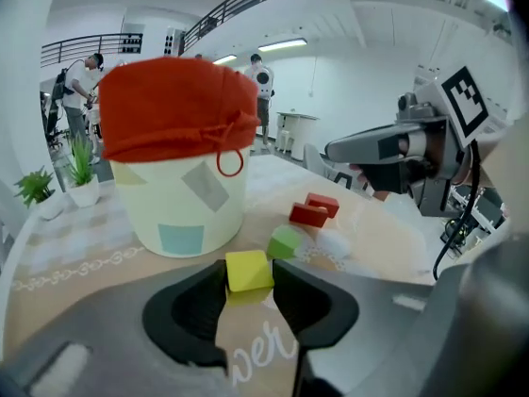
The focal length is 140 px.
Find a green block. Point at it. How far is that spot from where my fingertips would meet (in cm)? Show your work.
Where the fingertips would meet: at (256, 256), depth ≈ 11.0 cm
Green block: at (285, 240), depth ≈ 16.0 cm
Ahead = object depth - fingertip depth = 16.0 - 11.0 = 5.0 cm
Right of the fingertips ≈ 3.7 cm
Down from the fingertips ≈ 0.5 cm
Straight-line distance = √(ahead² + right² + down²) = √(5.0² + 3.7² + 0.5²) = 6.2 cm
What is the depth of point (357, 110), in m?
2.064
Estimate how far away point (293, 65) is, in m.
2.582
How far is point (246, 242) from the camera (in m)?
0.189
